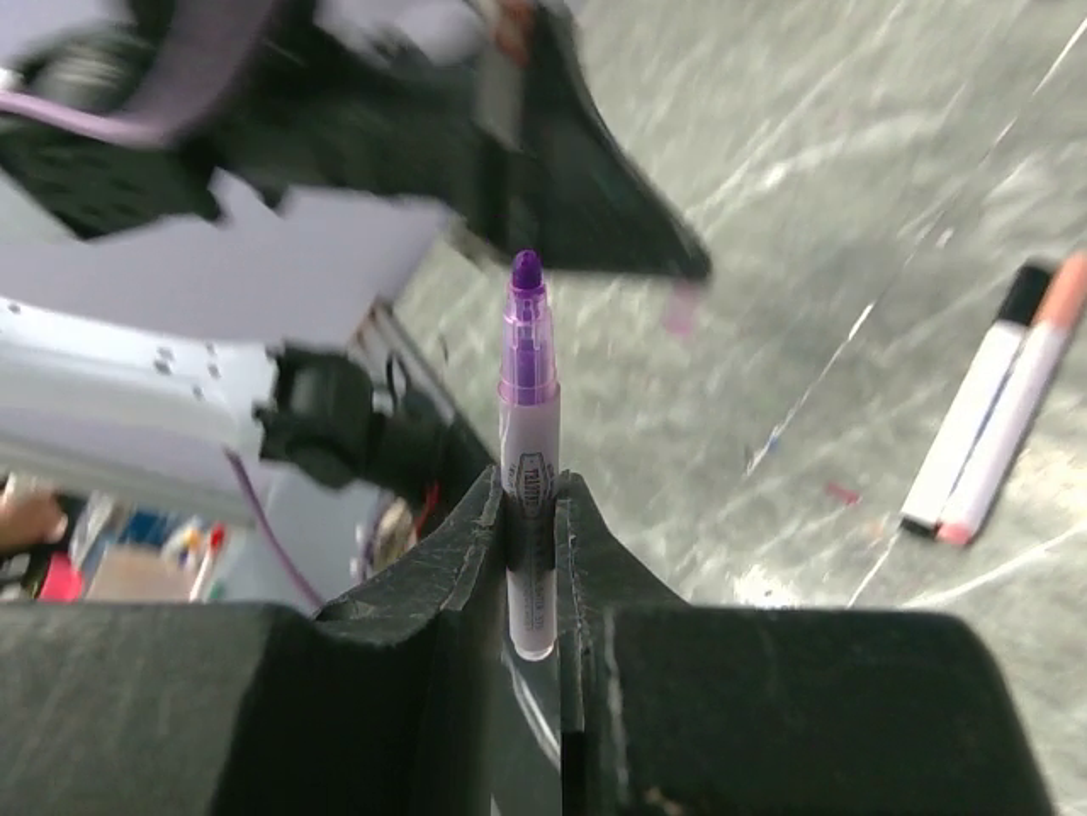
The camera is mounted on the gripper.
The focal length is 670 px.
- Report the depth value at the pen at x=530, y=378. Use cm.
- 10.8 cm.
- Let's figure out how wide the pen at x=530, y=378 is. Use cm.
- 1.0 cm.
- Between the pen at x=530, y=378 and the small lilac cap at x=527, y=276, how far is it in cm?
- 1.6 cm.
